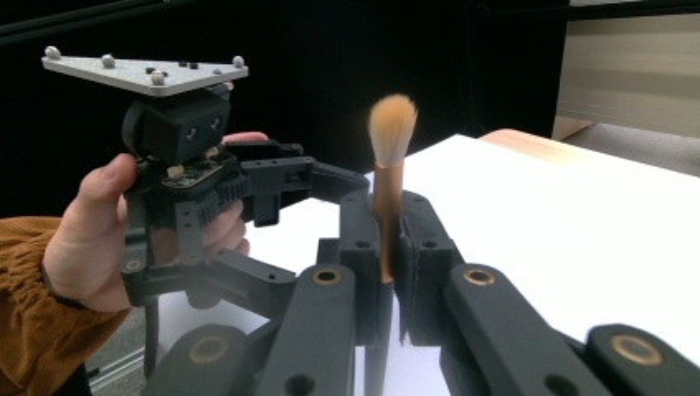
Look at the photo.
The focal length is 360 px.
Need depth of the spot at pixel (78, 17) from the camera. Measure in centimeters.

83.6 cm

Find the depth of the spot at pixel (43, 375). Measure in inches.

9.3 in

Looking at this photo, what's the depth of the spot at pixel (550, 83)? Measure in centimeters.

118.0 cm

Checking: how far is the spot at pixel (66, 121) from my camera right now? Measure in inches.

35.4 in

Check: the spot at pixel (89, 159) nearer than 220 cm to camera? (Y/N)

Y

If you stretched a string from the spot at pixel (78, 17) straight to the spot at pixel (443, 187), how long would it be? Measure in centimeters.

93.7 cm

